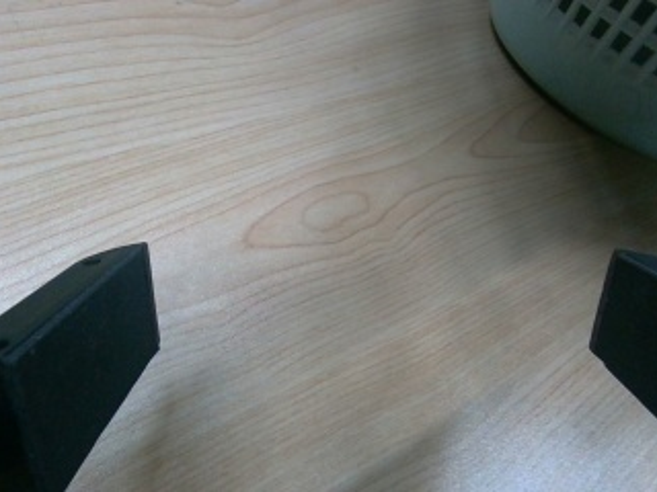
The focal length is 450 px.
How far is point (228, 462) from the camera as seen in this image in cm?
10.1

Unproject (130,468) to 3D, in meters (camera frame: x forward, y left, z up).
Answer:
(0.097, 0.043, -0.049)

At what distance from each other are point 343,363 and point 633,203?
0.465ft

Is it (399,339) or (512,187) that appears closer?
(399,339)

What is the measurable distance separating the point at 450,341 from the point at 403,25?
0.165 metres

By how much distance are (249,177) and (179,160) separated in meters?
0.023

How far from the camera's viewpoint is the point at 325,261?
13.5 centimetres

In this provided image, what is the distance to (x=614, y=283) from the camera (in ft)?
0.278

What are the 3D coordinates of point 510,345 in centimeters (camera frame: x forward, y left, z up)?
(13.2, -5.4, -3.0)

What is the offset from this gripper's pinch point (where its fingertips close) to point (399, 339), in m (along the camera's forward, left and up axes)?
(0.012, -0.009, -0.019)

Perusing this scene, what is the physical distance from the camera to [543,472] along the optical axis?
4.43 inches

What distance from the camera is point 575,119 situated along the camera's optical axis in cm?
20.3

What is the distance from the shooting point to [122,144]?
0.145m

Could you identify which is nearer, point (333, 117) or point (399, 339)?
point (399, 339)

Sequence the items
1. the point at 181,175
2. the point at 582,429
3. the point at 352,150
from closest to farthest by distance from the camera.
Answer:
1. the point at 582,429
2. the point at 181,175
3. the point at 352,150

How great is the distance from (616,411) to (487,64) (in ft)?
0.533

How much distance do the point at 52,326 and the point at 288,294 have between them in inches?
2.85

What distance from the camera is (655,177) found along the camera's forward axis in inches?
7.51

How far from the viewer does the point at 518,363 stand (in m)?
0.129

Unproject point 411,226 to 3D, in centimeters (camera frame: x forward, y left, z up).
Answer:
(14.9, -2.8, 0.7)

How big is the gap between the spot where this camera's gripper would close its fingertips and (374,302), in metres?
0.020

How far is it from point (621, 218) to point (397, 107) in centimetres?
9.8

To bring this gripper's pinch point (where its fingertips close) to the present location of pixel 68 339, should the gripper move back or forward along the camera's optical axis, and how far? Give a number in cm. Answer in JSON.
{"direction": "back", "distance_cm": 5.1}

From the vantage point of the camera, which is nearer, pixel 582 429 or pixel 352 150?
pixel 582 429

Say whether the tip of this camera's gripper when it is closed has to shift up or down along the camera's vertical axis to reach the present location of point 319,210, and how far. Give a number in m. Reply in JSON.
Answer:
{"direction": "up", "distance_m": 0.019}

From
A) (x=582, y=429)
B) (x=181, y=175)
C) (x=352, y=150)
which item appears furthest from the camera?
(x=352, y=150)

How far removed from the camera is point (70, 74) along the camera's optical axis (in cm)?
15.8
